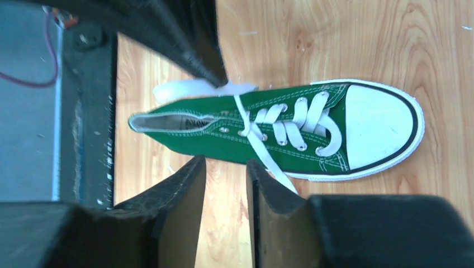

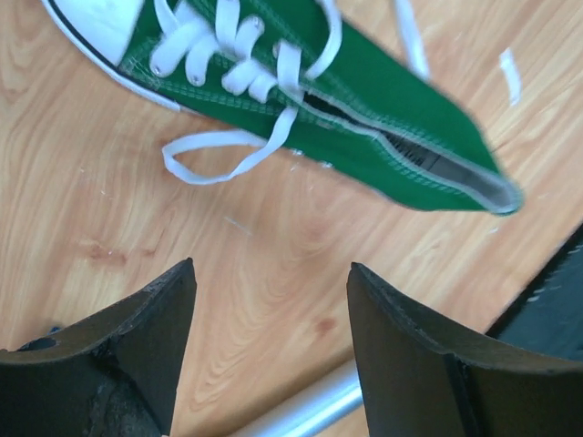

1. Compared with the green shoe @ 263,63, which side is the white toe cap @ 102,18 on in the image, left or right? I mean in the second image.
Left
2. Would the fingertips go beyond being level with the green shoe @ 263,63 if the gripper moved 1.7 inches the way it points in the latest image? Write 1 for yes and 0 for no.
0
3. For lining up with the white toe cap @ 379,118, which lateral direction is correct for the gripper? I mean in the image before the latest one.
Right
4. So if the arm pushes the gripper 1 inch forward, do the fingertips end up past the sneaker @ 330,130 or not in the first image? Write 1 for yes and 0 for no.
0
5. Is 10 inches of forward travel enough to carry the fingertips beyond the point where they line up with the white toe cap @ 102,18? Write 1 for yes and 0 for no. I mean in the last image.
1
